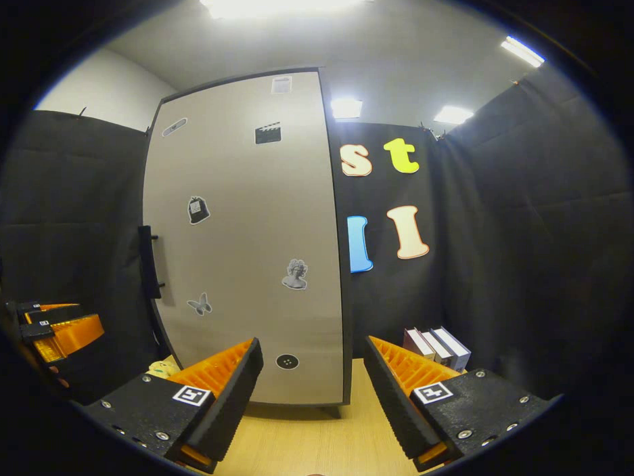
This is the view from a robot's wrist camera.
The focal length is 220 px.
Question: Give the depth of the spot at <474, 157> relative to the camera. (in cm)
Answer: 87.5cm

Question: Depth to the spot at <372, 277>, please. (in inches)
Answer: 39.7in

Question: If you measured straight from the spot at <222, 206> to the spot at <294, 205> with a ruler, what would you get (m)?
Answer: 0.121m

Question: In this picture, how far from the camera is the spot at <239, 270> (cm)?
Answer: 33.6cm

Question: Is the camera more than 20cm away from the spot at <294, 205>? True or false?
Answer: true

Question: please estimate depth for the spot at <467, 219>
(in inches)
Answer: 36.6in

